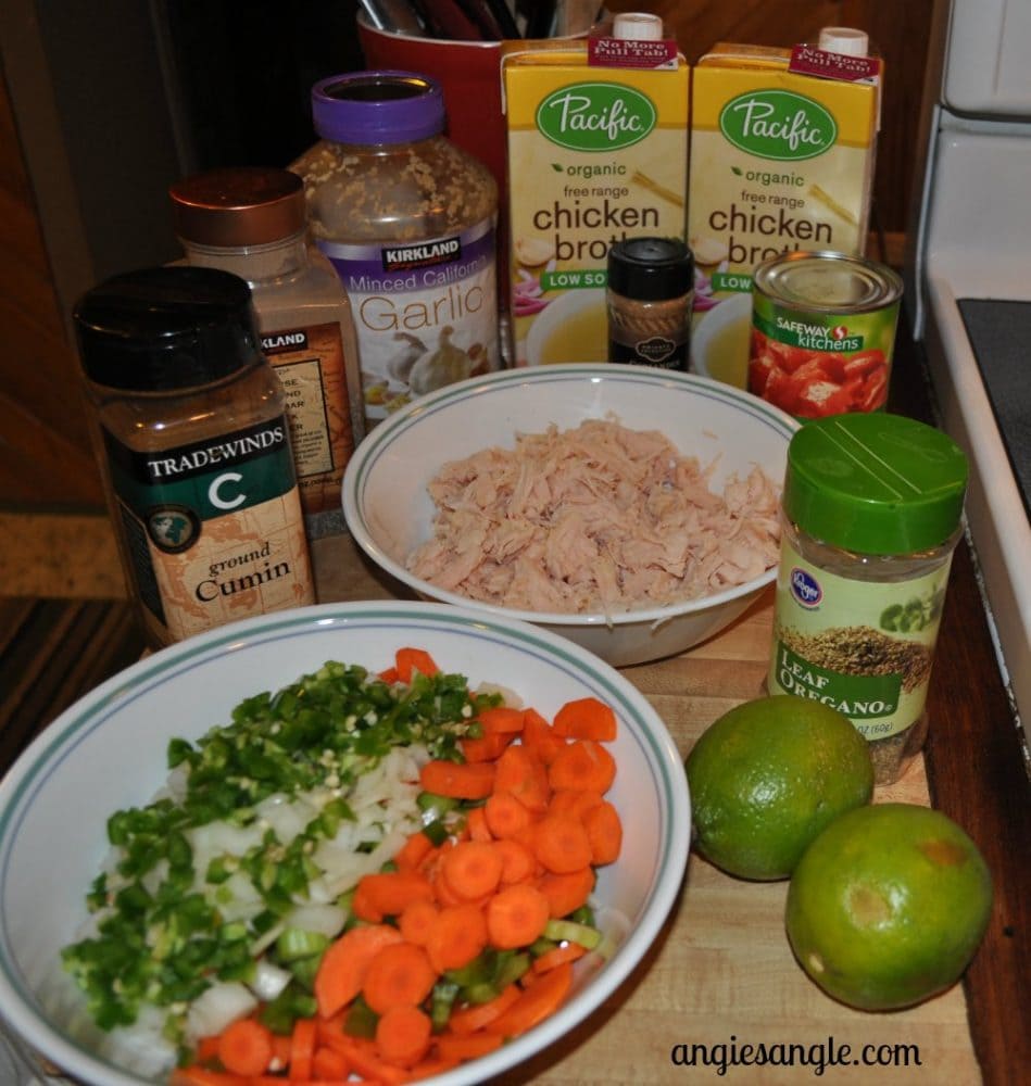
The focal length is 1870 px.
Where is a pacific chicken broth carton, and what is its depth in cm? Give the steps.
Pixel: (772, 175)
Edge pixels: (707, 374), (825, 32)
Size in the image = √((825 - 707)² + (374 - 32)²) = 362 px
Physical size ≈ 17.7 cm
Depth = focal length × physical size / size in the image = 1870 × 17.7 / 362 = 91.4 cm
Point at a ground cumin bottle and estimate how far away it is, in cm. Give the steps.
Pixel: (191, 449)
Edge pixels: (152, 269), (230, 618)
Size in the image = √((230 - 152)² + (618 - 269)²) = 358 px
Physical size ≈ 14.6 cm
Depth = focal length × physical size / size in the image = 1870 × 14.6 / 358 = 76.3 cm
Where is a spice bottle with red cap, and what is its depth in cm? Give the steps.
Pixel: (284, 313)
Edge pixels: (231, 169), (342, 528)
Size in the image = √((342 - 231)² + (528 - 169)²) = 376 px
Physical size ≈ 17.2 cm
Depth = focal length × physical size / size in the image = 1870 × 17.2 / 376 = 85.5 cm
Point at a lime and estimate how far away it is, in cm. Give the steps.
Pixel: (888, 906)
Edge pixels: (818, 984), (957, 825)
Size in the image = √((957 - 818)² + (984 - 825)²) = 211 px
Physical size ≈ 7.4 cm
Depth = focal length × physical size / size in the image = 1870 × 7.4 / 211 = 65.6 cm
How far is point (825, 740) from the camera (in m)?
0.706
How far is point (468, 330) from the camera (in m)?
0.943
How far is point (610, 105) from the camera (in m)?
0.915
